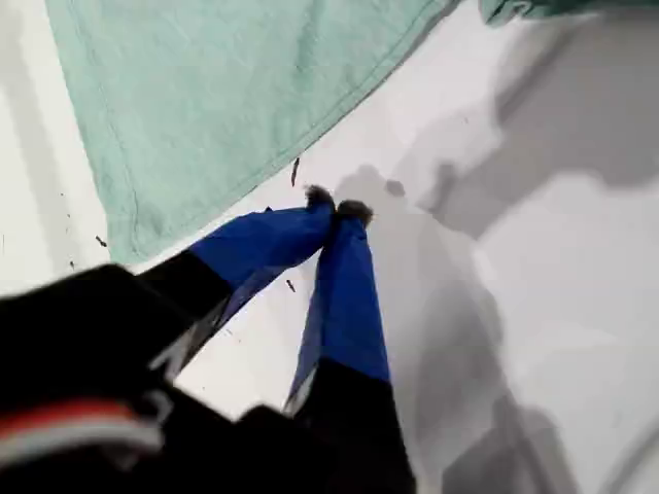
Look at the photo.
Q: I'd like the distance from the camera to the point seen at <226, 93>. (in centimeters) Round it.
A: 21 centimeters
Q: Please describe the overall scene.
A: A robotic gripper with blue-wrapped fingers and dark tips reaches over a white surface. A pale green cloth lies beside it, and more green material is visible at the upper right edge. Grey shadows fall across the right side of the surface, and a few small dark marks are scattered on it.
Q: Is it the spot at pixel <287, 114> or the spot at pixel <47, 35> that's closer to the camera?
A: the spot at pixel <287, 114>
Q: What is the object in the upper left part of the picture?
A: It is a piece of pale green fabric with a stitched edge.
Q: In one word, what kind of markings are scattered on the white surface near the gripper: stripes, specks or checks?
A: Specks
